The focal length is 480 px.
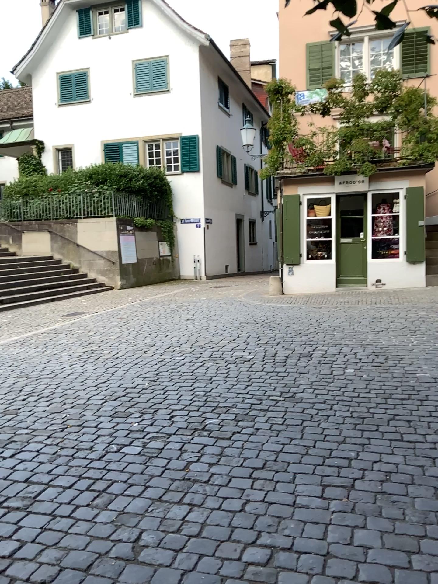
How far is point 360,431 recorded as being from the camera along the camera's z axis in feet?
11.7

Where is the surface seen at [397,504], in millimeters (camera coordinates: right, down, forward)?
(954, 1153, 2611)

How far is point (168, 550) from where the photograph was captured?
233cm

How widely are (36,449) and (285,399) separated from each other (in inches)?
82.2

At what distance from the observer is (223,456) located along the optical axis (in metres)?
3.29

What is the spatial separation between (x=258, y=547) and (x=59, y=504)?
3.95 feet

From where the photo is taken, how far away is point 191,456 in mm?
3309

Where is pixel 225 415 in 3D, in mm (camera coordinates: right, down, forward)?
(49, 1037, 4023)

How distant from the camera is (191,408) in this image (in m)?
4.22

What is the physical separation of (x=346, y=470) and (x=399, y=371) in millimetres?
2186

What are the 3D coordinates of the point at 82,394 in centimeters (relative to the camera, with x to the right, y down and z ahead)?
(-134, 101, 470)

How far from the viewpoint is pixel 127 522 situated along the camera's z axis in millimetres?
2574

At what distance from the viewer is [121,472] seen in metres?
3.13

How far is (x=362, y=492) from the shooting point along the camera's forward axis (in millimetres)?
2736

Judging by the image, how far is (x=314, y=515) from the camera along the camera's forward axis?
2547 mm
